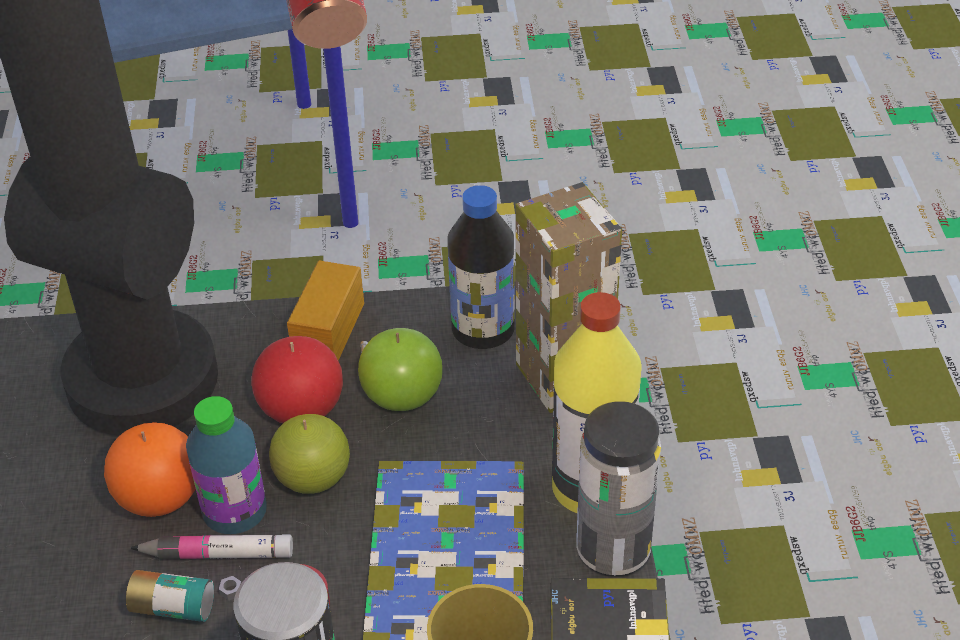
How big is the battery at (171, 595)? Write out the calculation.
Physical size ≈ 6.6 cm
Opposite edges: (127, 590), (212, 601)
Apparent size = √((212 - 127)² + (601 - 590)²) = 86 px
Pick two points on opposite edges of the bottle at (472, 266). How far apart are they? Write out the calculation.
Physical size ≈ 5.7 cm
Opposite edges: (449, 267), (513, 266)
Apparent size = √((513 - 449)² + (267 - 266)²) = 64 px
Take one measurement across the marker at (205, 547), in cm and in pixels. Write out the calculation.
Physical size ≈ 13.3 cm
Opposite edges: (131, 548), (292, 546)
Apparent size = √((292 - 131)² + (548 - 546)²) = 161 px
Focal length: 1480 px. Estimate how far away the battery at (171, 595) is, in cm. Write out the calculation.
Distance from the camera = focal length × physical size / apparent size = 1480 × 6.6 / 86 = 113.6 cm
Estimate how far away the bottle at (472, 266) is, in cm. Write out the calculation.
Distance from the camera = focal length × physical size / apparent size = 1480 × 5.7 / 64 = 131.8 cm
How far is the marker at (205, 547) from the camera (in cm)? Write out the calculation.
Distance from the camera = focal length × physical size / apparent size = 1480 × 13.3 / 161 = 122.3 cm
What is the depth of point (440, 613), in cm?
106.4
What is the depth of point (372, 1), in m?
3.19
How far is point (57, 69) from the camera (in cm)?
107.2
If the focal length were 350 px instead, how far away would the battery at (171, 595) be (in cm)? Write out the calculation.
Distance from the camera = focal length × physical size / apparent size = 350 × 6.6 / 86 = 26.9 cm
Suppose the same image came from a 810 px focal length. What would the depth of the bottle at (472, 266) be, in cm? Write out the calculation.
Distance from the camera = focal length × physical size / apparent size = 810 × 5.7 / 64 = 72.1 cm
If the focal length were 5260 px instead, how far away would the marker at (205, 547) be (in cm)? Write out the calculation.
Distance from the camera = focal length × physical size / apparent size = 5260 × 13.3 / 161 = 434.5 cm
